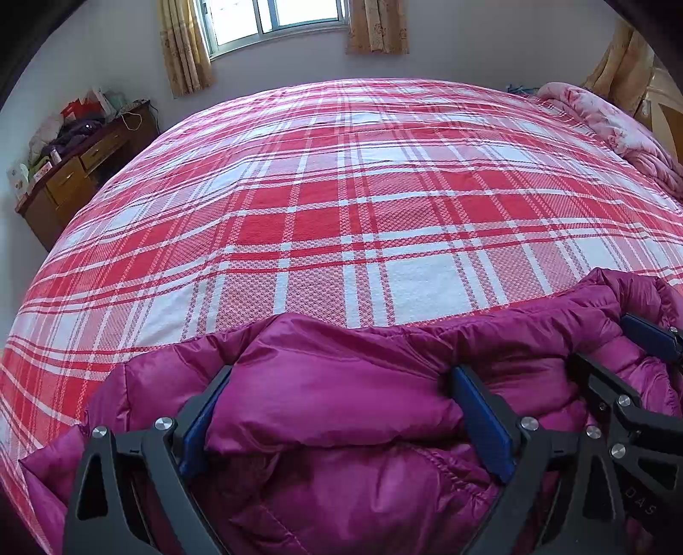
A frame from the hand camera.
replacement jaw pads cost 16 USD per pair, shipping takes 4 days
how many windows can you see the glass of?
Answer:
One
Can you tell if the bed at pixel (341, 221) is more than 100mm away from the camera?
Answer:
Yes
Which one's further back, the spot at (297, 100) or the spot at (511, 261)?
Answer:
The spot at (297, 100)
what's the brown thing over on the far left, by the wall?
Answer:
A wooden desk with drawers
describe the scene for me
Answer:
A bed with a red and white plaid cover fills most of the view, with shiny purple puffy fabric in front around the dark gripper jaws. Behind it are pale walls, a window with patterned tan curtains, and some cluttered furniture on the left. A bundled pink blanket lies on the right side of the bed.
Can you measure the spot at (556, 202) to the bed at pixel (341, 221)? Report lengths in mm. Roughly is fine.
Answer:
Approximately 205mm
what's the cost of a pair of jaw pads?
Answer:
16 USD
